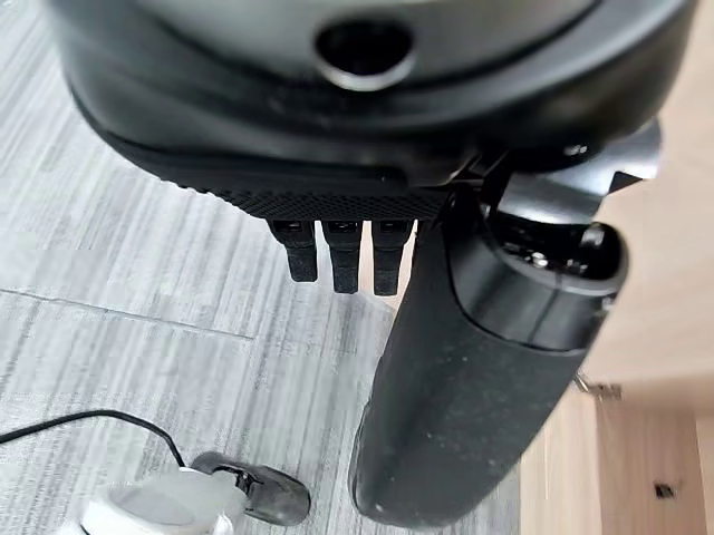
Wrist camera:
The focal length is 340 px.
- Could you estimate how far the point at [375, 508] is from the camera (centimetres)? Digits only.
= 8.8
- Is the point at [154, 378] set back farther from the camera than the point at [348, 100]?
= yes
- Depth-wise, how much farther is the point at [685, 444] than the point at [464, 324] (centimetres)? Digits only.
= 45.9
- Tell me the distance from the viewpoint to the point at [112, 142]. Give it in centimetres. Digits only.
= 6.1
